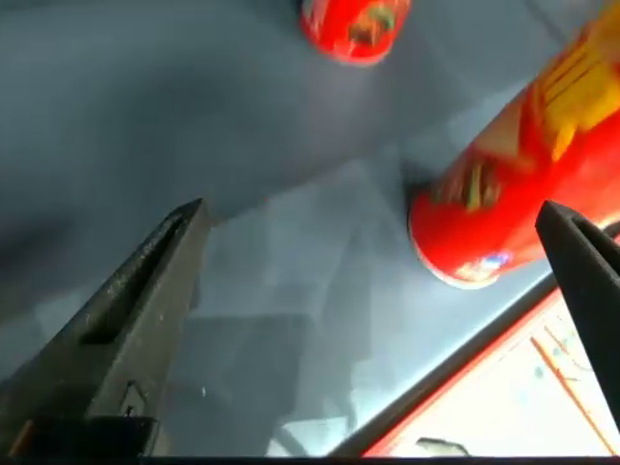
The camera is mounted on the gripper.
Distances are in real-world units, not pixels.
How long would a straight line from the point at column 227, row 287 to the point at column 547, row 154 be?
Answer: 15.0 cm
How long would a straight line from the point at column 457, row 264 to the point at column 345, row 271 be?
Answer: 6.0 cm
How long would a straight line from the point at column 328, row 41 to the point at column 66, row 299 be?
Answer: 20.2 cm
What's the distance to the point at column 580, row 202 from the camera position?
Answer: 14.9 cm
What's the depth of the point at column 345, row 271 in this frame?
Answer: 22.3 cm
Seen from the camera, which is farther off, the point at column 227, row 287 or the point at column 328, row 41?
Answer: The point at column 328, row 41
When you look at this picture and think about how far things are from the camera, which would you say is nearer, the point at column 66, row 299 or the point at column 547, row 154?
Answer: The point at column 547, row 154
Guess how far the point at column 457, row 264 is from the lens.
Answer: 21.7 cm
